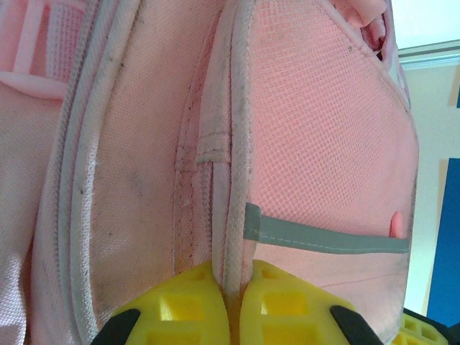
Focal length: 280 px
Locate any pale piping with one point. (236, 144)
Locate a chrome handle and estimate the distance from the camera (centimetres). not in the image
